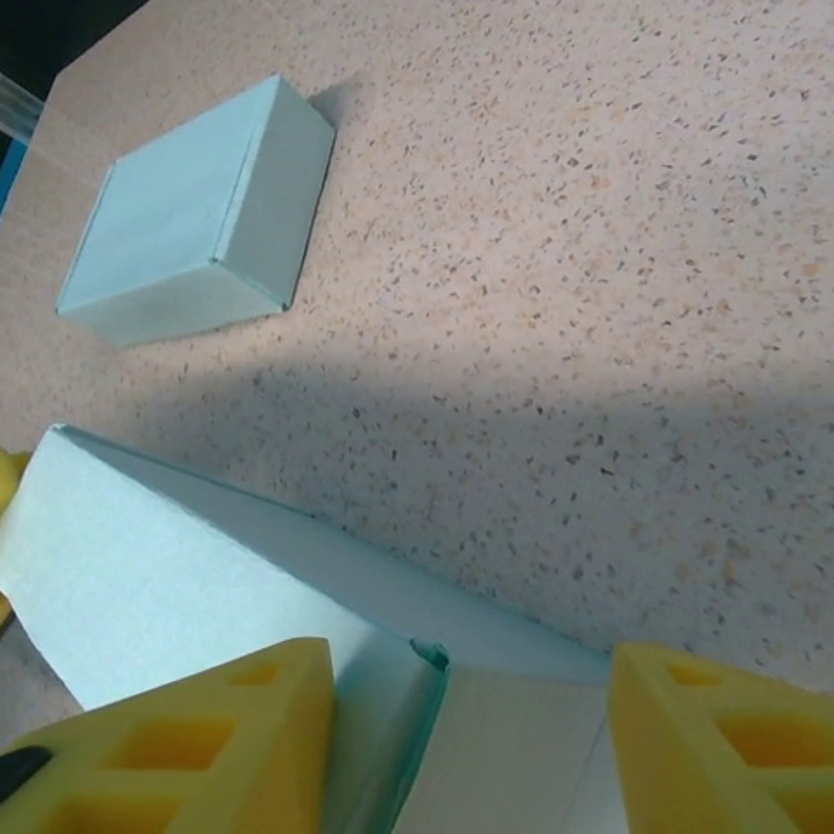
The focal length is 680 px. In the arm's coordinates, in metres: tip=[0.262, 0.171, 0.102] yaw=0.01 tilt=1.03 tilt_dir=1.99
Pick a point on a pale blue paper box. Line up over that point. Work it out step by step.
Pale blue paper box: at (195, 235)
Where the gripper would land: (473, 676)
Offset right in the image: about -0.179 m
Offset up in the image: about 0.199 m
Image right, in the arm's axes = (cos(yaw), sin(yaw)) = (cos(0.01), sin(0.01)) = (1.000, 0.010)
Image up, in the arm's axes = (-sin(yaw), cos(yaw)) = (-0.010, 1.000)
Move = offset right * image right + offset up * image up = -0.179 * (1.000, 0.010) + 0.199 * (-0.010, 1.000) = (-0.181, 0.197) m
Goal = tip + move = (0.262, 0.171) + (-0.181, 0.197) = (0.081, 0.368) m
Length of the move = sqrt((-0.181)^2 + 0.197^2) = 0.268 m
Lined up already (within 0.02 m)? 0.268 >= 0.02, so no
